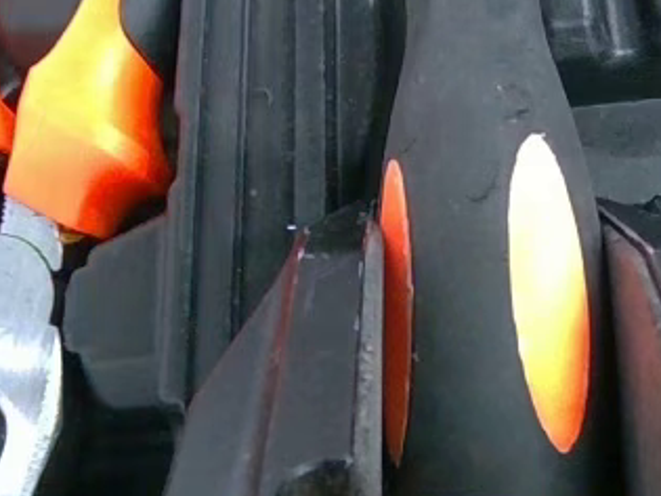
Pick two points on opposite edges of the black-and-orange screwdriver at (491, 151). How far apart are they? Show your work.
Actual span ≈ 1.9 cm
Edges: (386, 158), (579, 147)
Apparent span = √((579 − 386)² + (158 − 147)²) = 193 px
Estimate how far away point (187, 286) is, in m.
0.100
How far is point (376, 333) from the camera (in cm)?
7.0
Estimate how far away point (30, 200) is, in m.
0.109
